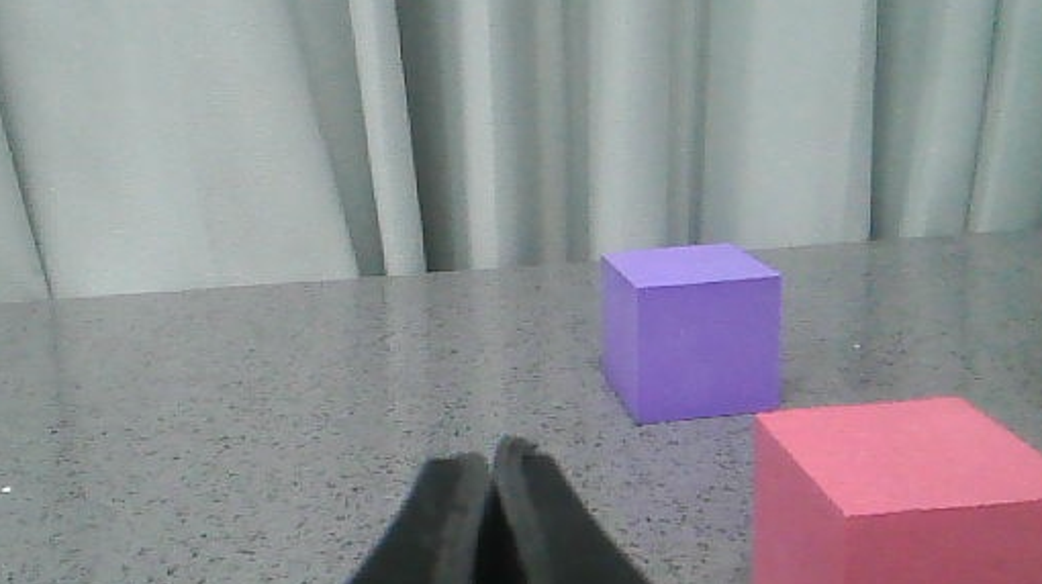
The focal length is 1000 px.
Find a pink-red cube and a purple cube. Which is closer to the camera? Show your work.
Pink-red cube: at (922, 552), depth ≈ 22.8 cm
Purple cube: at (693, 329), depth ≈ 40.8 cm
Comparison: 22.8 < 40.8
Closer to the camera: pink-red cube
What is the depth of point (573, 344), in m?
0.520
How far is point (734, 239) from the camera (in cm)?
70.1
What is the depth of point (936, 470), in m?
0.242
